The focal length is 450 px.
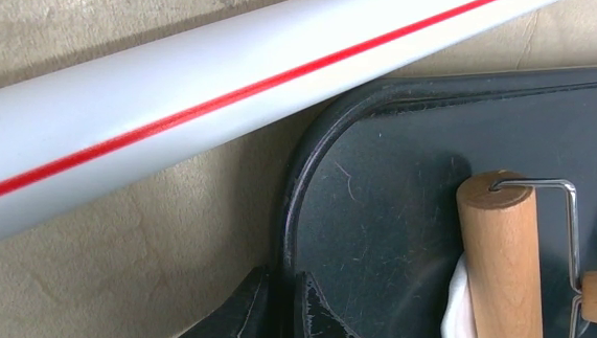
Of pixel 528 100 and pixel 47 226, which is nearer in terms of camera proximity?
pixel 47 226

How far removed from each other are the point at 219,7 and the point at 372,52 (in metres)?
0.04

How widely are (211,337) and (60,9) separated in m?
0.07

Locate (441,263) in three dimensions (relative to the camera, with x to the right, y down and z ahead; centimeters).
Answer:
(6.5, 4.3, 20.1)

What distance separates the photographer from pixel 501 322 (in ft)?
0.62

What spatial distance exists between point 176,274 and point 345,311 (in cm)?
7.3

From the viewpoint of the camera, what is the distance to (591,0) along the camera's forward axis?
0.21m

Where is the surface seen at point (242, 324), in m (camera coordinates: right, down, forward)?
(-0.012, 0.033, 0.092)

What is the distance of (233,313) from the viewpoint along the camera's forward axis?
9.8 cm

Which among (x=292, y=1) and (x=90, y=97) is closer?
(x=90, y=97)

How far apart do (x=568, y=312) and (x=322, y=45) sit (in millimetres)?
289

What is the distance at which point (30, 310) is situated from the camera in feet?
0.36

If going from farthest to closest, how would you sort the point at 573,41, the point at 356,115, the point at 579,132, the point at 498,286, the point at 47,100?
the point at 579,132 → the point at 573,41 → the point at 498,286 → the point at 356,115 → the point at 47,100

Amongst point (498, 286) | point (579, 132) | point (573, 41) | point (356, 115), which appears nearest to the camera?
point (356, 115)

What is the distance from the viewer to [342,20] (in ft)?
0.35

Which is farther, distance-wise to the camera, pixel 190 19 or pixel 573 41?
pixel 573 41

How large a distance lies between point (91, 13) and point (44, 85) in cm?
2.4

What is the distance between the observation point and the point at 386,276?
0.590 ft

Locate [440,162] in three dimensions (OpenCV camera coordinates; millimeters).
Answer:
(57, -2, 178)

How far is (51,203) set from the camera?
0.272 feet

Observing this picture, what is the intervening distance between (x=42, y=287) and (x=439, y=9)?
124 millimetres

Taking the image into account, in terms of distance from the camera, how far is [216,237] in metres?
0.13

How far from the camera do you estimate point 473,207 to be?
0.584 ft
